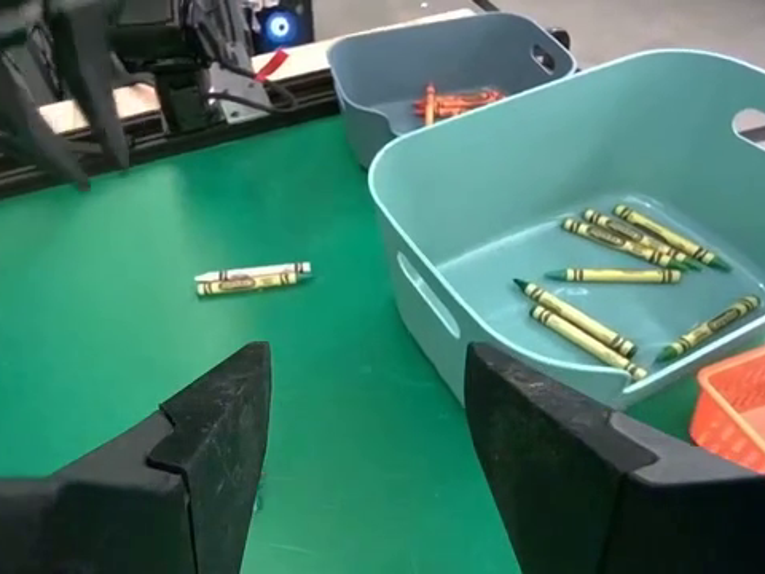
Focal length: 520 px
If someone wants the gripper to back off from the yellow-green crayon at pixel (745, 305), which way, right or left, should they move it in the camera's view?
left
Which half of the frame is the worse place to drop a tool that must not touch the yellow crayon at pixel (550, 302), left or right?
right
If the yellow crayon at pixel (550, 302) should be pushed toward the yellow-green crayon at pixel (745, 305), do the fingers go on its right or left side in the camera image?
left
